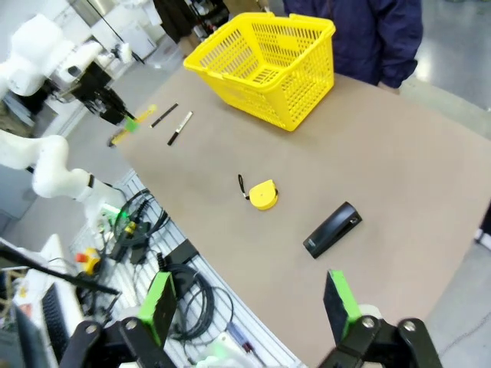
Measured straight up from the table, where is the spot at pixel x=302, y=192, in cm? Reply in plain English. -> Its height is 0.0 cm.
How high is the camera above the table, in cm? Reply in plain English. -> It's 50.9 cm up.
